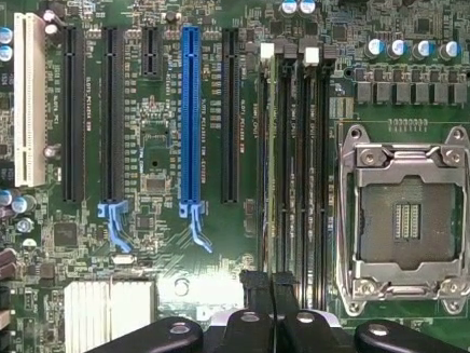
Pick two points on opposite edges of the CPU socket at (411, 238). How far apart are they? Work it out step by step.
True span ~ 8.3 cm
Opposite edges: (411, 144), (411, 298)
Span in pixels = 298 - 144 = 154 px
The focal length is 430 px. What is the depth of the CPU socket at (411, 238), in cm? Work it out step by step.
Depth = focal length * true span / span in pixels = 430 * 8.3 / 154 = 23.2 cm
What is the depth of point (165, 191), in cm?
22.7
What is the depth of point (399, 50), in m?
0.222
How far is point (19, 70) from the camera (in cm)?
20.8
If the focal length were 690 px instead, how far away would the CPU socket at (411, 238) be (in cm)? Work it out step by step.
Depth = focal length * true span / span in pixels = 690 * 8.3 / 154 = 37.2 cm
